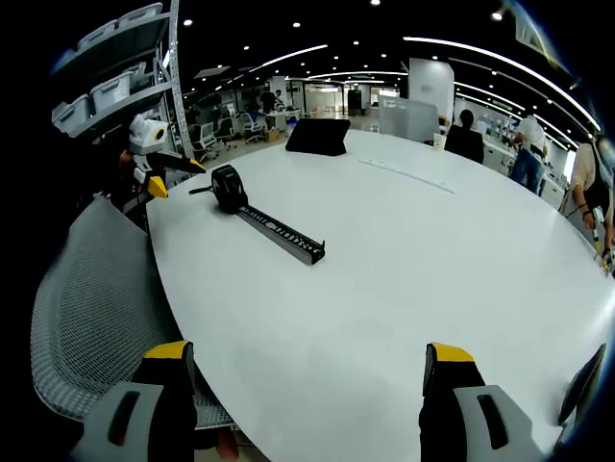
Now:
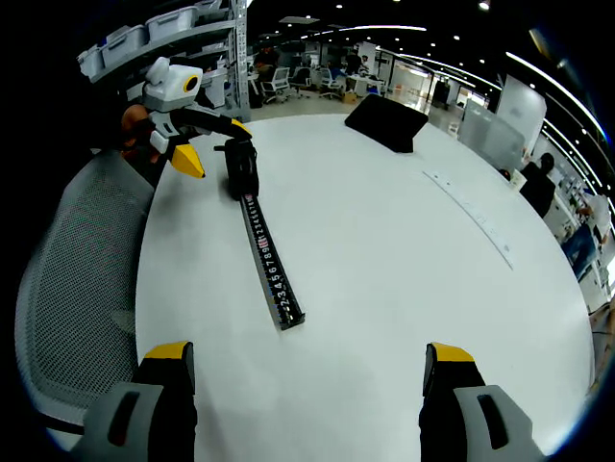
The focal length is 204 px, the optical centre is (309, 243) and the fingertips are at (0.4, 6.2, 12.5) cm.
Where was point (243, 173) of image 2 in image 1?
[230, 194]
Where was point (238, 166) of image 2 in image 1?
[225, 190]
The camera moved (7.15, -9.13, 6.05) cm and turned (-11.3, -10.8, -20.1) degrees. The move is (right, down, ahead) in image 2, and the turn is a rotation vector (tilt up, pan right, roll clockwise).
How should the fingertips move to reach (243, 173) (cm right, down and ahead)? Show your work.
Match in image 1: (230, 194)
Lens distortion: small
Corrected for the turn = (230, 194) rotated by (11.3, 10.8, 20.1) degrees = (296, 134)
Disparity in x = 296 - 243 = 53 px
Pixels from centre = 296 - 309 = -13 px
Depth = (focal length * move right - pixels from centre * move ahead) / disparity = (204 * 7.15 - (-13) * 6.05) / 53 = (1458.6 - (-78.65)) / 53 = 1537.25 / 53 = 29.0 cm
Right of the camera: about -10.2 cm
Down from the camera: about -10.8 cm
From the fingertips = (right, down, depth) - fingertips = (-10.2, -10.8, 29.0) - (0.4, 6.2, 12.5) = (-10.6, -17.0, 16.5) cm
If I closed now, would that point be between the fingertips? no
